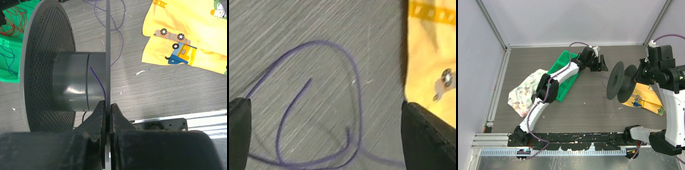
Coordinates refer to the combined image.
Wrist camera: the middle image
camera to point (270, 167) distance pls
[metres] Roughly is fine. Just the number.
0.23
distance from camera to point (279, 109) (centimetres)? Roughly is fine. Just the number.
23
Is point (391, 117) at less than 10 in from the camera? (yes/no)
No
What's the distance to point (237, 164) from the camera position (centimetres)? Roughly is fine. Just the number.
13
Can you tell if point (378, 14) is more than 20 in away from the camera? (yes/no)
No
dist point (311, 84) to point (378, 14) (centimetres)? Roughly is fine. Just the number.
8
